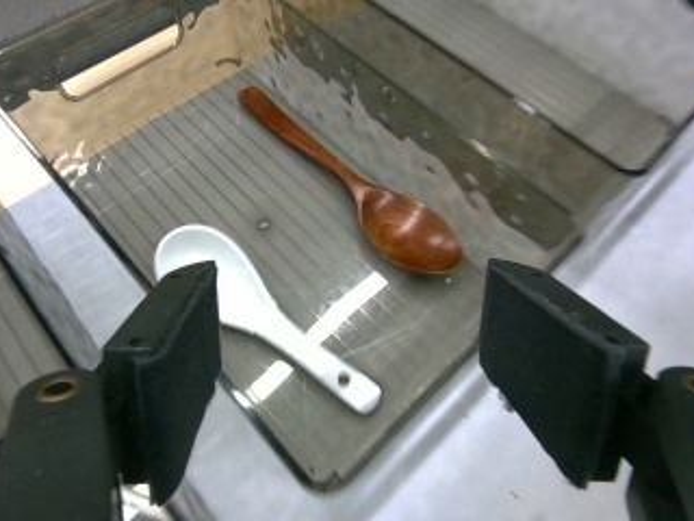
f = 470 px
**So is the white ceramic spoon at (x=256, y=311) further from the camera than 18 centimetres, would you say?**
Yes.

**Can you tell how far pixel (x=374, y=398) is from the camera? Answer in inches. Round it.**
9 inches.

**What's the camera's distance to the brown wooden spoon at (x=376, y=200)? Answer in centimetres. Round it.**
27 centimetres.

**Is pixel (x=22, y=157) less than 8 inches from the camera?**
No.

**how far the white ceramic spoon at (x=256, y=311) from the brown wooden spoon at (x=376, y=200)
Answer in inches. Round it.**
4 inches.

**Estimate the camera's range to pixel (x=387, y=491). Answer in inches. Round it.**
9 inches.

